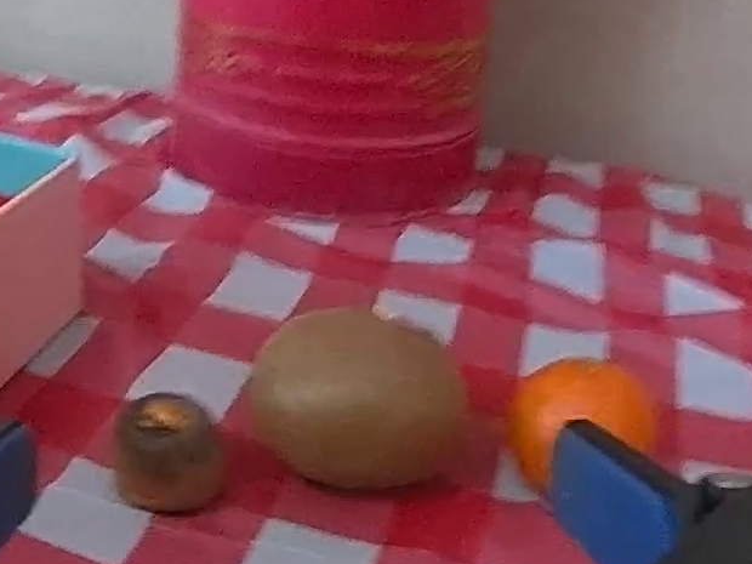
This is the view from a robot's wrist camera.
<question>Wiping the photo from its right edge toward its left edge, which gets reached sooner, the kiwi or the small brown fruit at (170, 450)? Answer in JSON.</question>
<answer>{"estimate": "the kiwi"}</answer>
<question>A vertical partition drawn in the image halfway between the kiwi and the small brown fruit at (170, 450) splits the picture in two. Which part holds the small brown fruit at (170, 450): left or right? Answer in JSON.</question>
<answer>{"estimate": "left"}</answer>
